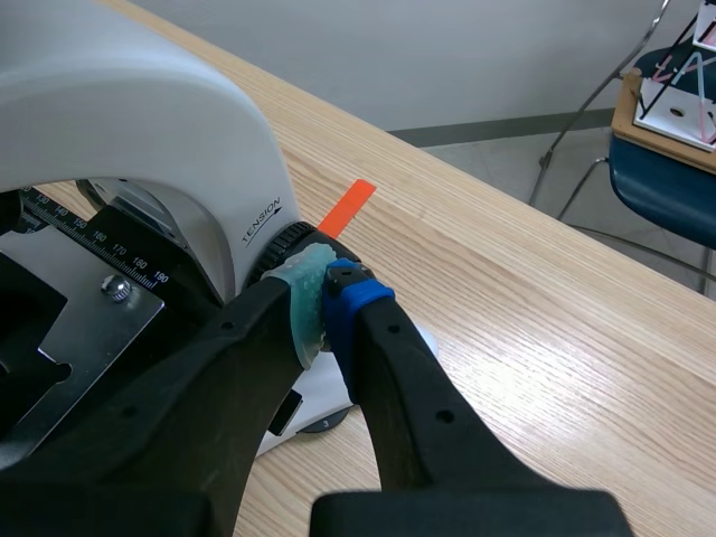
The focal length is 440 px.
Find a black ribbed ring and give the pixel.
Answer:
(292, 237)

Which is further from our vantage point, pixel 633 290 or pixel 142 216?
pixel 633 290

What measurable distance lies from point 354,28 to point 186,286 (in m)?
1.009

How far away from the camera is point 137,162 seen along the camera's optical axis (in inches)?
4.28

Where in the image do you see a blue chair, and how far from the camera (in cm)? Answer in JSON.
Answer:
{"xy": [661, 179], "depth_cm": 83.8}

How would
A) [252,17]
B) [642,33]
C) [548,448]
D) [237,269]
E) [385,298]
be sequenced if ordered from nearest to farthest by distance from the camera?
[385,298] → [237,269] → [548,448] → [252,17] → [642,33]

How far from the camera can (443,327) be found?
0.351 meters

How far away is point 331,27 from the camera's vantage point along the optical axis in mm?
985

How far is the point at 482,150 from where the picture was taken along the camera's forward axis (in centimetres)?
135.5

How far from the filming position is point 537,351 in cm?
34.5

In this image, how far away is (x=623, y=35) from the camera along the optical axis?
1.133m

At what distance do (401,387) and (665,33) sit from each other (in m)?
1.411

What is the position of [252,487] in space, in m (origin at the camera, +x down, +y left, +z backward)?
(0.148, 0.075, -0.290)

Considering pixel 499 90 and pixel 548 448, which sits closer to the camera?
pixel 548 448

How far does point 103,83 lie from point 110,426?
72 mm

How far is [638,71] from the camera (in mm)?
941

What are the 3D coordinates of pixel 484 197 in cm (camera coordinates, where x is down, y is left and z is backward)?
(-6.5, -11.3, -41.2)

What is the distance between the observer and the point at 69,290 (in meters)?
0.148

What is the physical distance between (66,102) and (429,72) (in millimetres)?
1187
